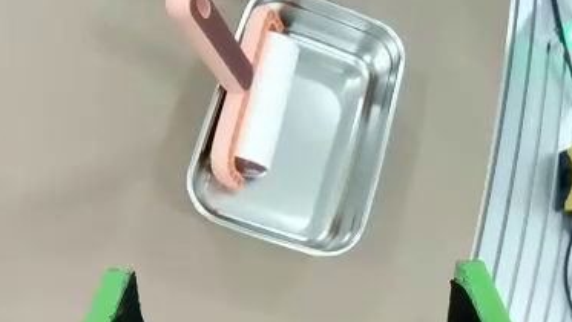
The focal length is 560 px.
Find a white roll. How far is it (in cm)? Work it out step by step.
Location: (279, 59)
Endpoints: (249, 174), (283, 36)
Size in the image = √((283 − 249)² + (174 − 36)²) = 142 px
Real size ≈ 10.4 cm
Depth = focal length × real size ÷ size in the image = 560 × 10.4 ÷ 142 = 41.0 cm
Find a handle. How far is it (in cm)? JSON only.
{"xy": [190, 5], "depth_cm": 28.4}
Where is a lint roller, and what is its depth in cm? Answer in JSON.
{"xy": [252, 69], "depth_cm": 38.1}
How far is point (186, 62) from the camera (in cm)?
43.9
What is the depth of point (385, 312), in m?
0.420
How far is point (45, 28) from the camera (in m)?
0.421
